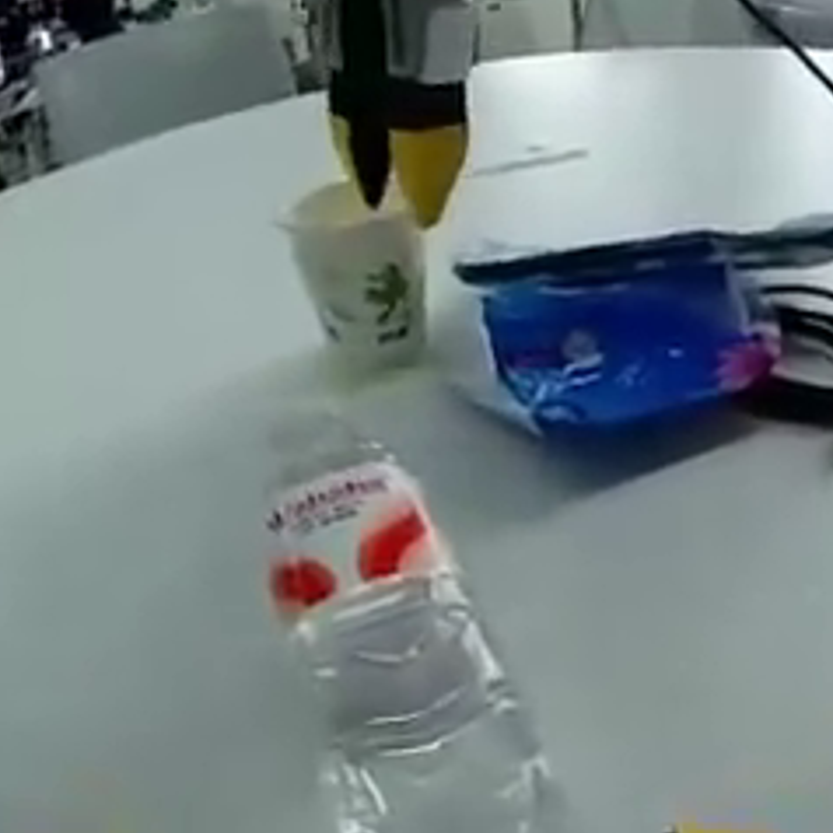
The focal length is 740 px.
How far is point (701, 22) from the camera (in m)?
1.343
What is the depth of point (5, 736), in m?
0.223
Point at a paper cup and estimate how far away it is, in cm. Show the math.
Pixel: (362, 257)
Edges: (308, 297), (423, 254)
Size in the image = √((423 − 308)² + (297 − 254)²) = 123 px
True size ≈ 5.7 cm
Distance from the camera = focal length × true size / size in the image = 740 × 5.7 / 123 = 34.3 cm
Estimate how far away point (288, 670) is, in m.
0.235
